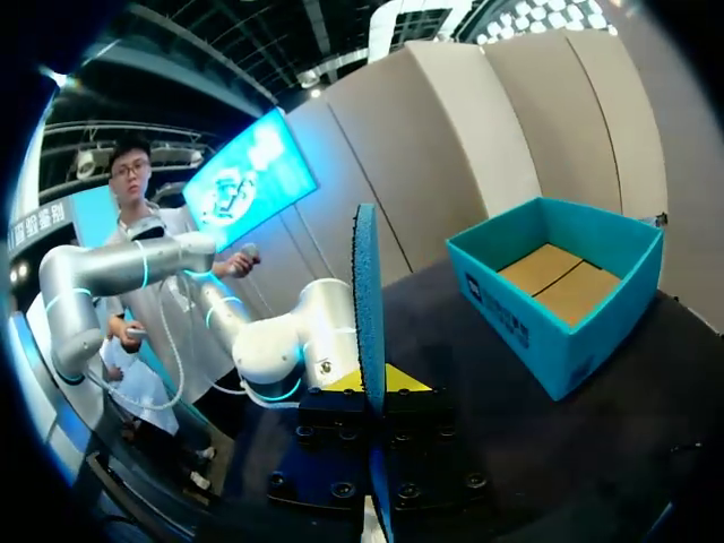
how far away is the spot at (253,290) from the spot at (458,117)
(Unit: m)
2.2m

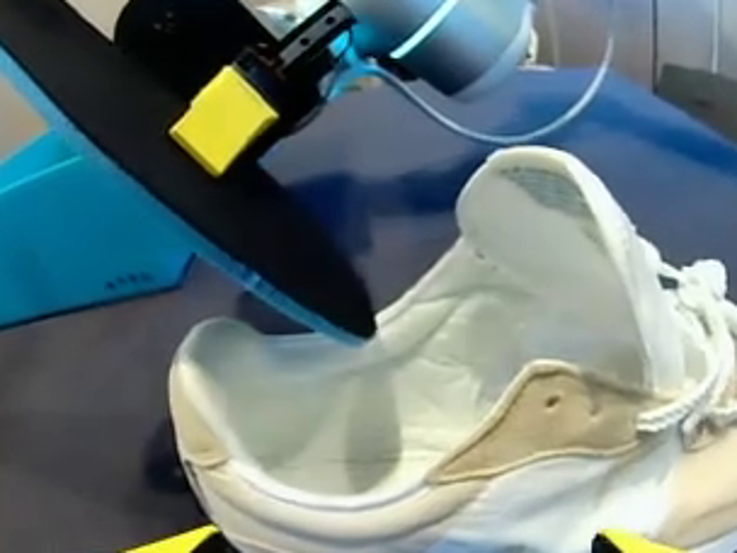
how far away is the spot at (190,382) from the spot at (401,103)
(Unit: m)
0.8m

